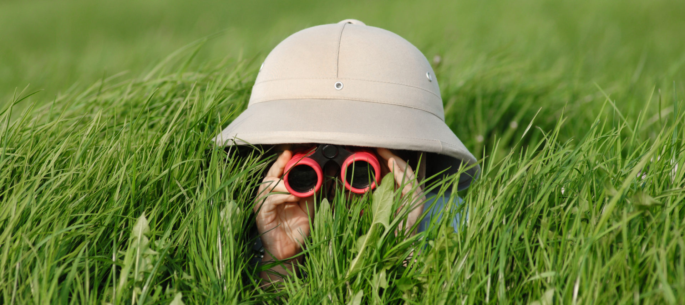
1. Pick the farther one: the stitched band on helmet or pixel (x=216, y=249).
the stitched band on helmet
2. Estimate the distance between the camera and the binoculars seen at (x=324, y=154). No need to be exact. Don't use digits.
sixty-eight centimetres
3. camera to pixel (x=285, y=72) distance pls
No need to be exact. Don't use digits.
seventy-five centimetres
4. Quick one: depth of pixel (x=394, y=54)? No need to be exact. Don't use digits.
seventy-six centimetres
5. Depth estimate for pixel (x=409, y=63), please. No need to be exact. Don't use digits.
seventy-six centimetres
6. How far from the binoculars seen at (x=324, y=154) is the stitched band on helmet seen at (x=348, y=92)? No need to be exact. Don't use digits.
nine centimetres
